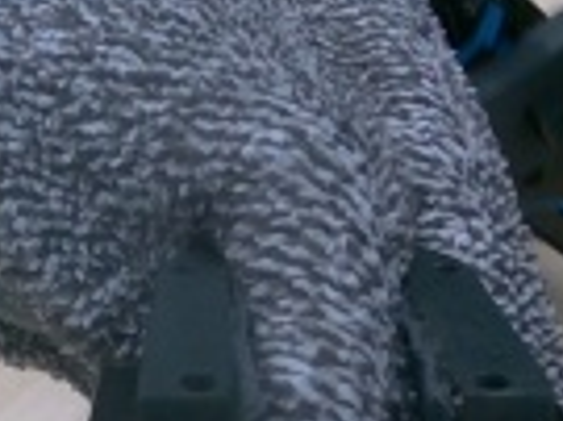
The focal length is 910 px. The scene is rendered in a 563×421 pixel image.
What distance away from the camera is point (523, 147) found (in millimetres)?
170

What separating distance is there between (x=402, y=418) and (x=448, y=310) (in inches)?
0.46

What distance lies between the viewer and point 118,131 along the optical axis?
0.096 meters

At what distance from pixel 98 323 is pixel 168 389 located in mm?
24

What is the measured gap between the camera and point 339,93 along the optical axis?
4.48 inches

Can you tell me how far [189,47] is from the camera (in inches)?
4.09

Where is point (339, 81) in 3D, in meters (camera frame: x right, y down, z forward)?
(0.007, -0.016, 0.118)

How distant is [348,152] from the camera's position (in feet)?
0.330

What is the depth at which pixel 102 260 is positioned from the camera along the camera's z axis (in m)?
0.096

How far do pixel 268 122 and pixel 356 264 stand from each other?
18 millimetres

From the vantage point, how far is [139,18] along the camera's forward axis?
10.6 centimetres

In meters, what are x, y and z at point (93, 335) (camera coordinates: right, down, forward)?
(-0.021, 0.014, 0.097)

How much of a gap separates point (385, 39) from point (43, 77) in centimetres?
5.2

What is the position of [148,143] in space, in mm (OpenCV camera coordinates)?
(-14, -7, 96)

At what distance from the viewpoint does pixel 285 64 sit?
0.110 metres

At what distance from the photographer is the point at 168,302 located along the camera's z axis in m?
0.088
